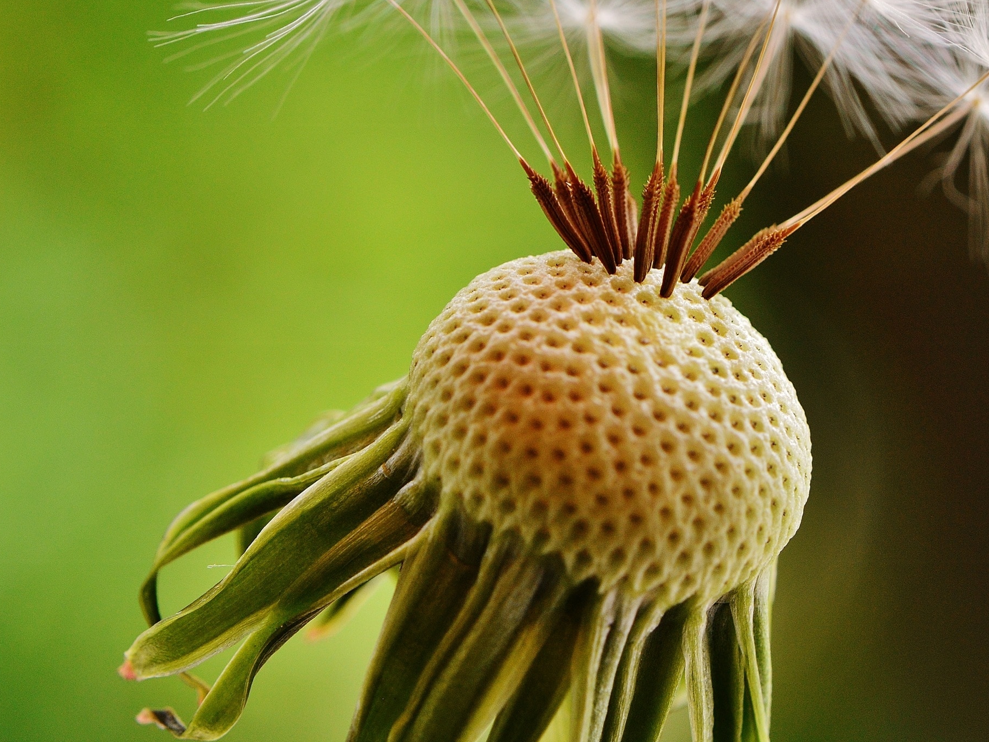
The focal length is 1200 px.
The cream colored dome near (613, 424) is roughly 1.1cm across.
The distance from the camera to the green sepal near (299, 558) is 3.2cm.
